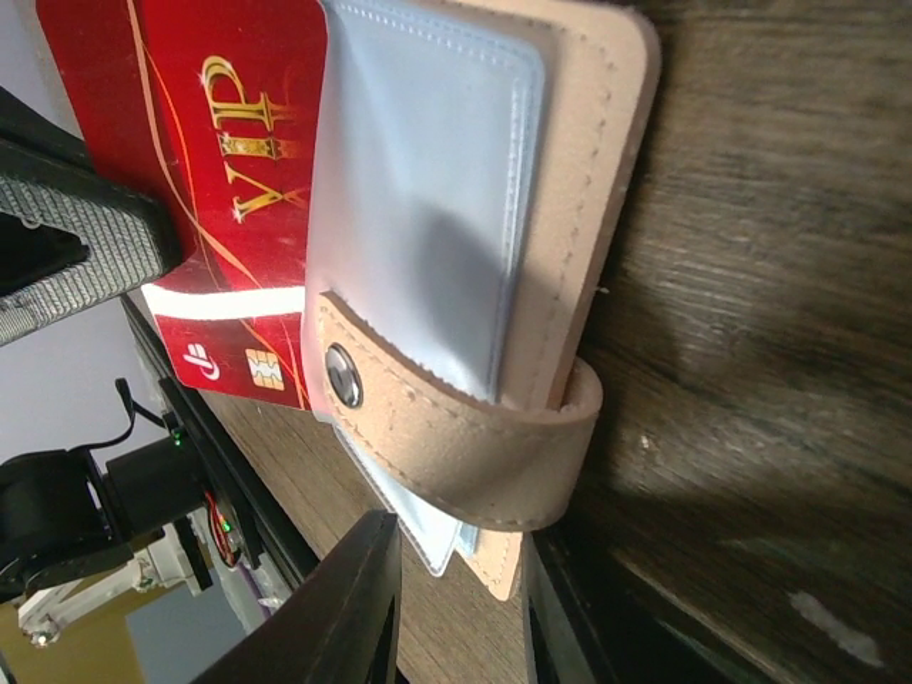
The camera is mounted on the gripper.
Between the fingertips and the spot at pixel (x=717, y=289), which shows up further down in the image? The fingertips.
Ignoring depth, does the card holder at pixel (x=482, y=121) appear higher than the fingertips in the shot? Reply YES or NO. YES.
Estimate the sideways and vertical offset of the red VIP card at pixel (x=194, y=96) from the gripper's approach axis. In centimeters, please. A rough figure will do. Left: 5 centimeters, up: 7 centimeters.
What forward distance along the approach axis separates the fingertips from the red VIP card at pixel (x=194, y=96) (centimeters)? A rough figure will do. 3 centimeters.
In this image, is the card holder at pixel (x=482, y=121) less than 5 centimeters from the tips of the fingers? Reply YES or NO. NO.
